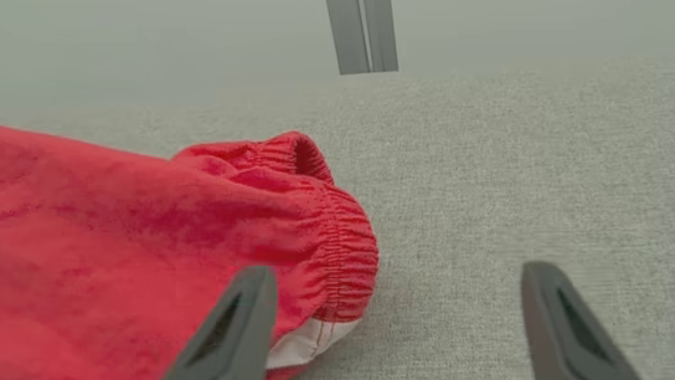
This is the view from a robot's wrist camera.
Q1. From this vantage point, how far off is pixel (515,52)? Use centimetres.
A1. Maybe 72.6 cm.

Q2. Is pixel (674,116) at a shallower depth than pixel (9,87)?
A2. yes

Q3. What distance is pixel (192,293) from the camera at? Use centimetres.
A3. Estimated at 21.1 cm.

